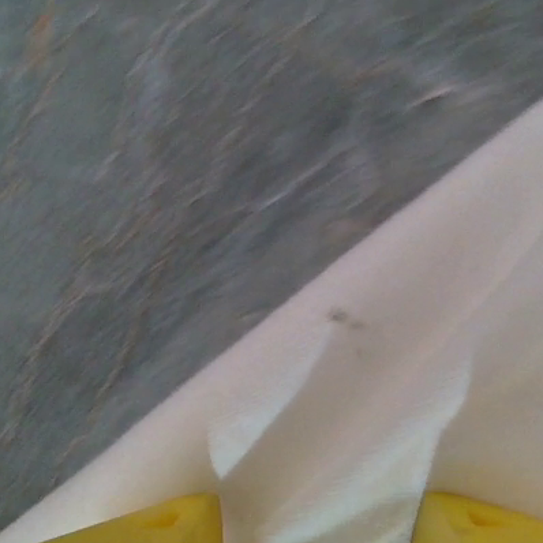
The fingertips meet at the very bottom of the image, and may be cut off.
- Which way is the white cloth @ (530, 347) from the fingertips, left or right, and how far (millimeters)? Spell it out.
- Right thirty-three millimetres.
- Give the vertical distance between the gripper's pointing direction and the white cloth @ (530, 347) in the hand-mounted camera view. I need it in millimeters. Spell it out.
- Up thirty millimetres.
- If we only count the gripper's forward direction, how far is the white cloth @ (530, 347) from the fingertips (millimeters)? Spell it out.
- Seven millimetres.
